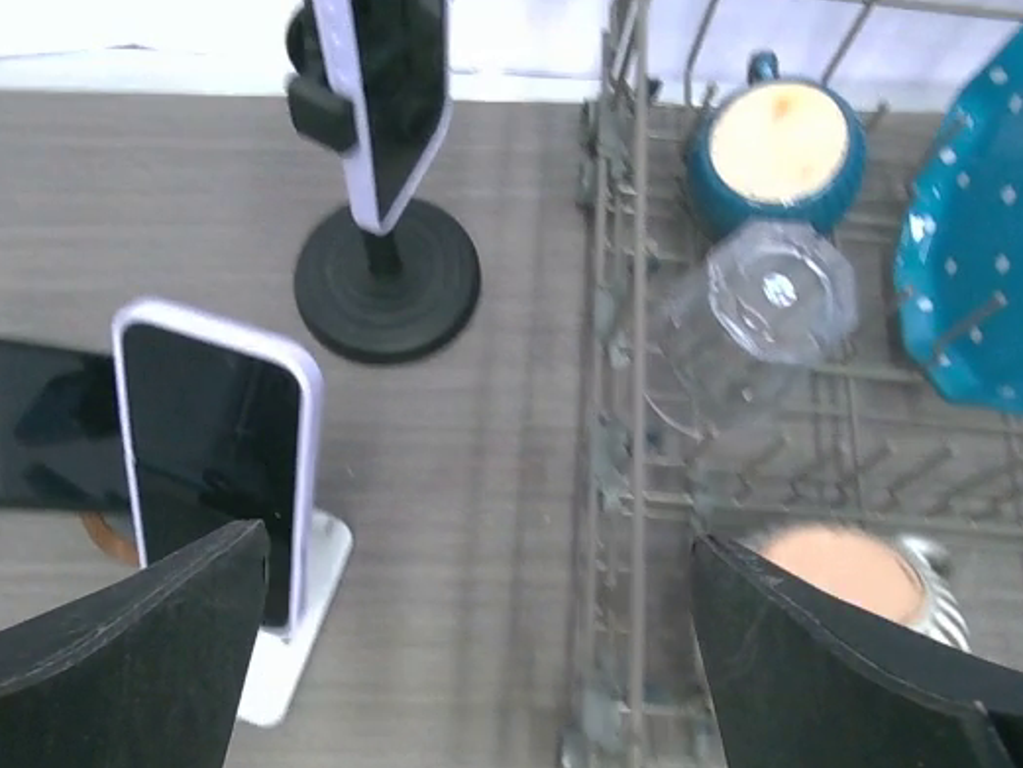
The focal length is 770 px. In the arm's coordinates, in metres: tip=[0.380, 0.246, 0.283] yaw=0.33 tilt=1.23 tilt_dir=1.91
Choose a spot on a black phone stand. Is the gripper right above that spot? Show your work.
Black phone stand: pixel (381, 299)
Where the gripper would land: (493, 672)
Gap right in the picture ≈ -0.065 m
Gap up in the picture ≈ 0.204 m
Picture right, in the arm's axes = (cos(yaw), sin(yaw)) = (cos(0.33), sin(0.33)) = (0.946, 0.324)
Picture up, in the arm's axes = (-sin(yaw), cos(yaw)) = (-0.324, 0.946)
Move = gap right × picture right + gap up × picture up = -0.065 × (0.946, 0.324) + 0.204 × (-0.324, 0.946) = (-0.128, 0.172) m
Goal = tip + move = (0.380, 0.246) + (-0.128, 0.172) = (0.252, 0.418) m
Length of the move = √((-0.128)² + 0.172²) = 0.214 m
Lined up (within 0.02 m)? 0.214 ≥ 0.02, so no
